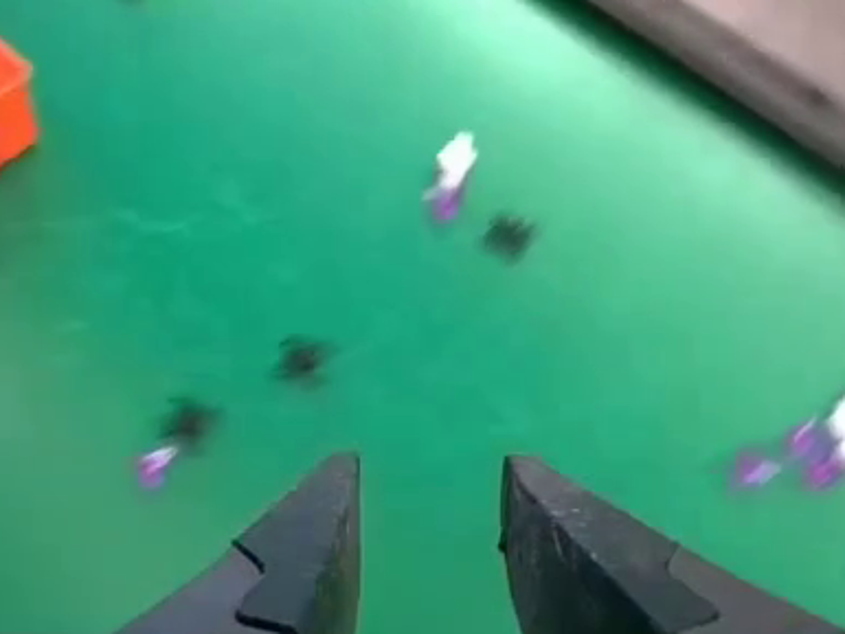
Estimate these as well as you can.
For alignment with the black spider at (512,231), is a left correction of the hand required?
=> no
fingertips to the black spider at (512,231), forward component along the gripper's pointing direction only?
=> approx. 32.9 centimetres
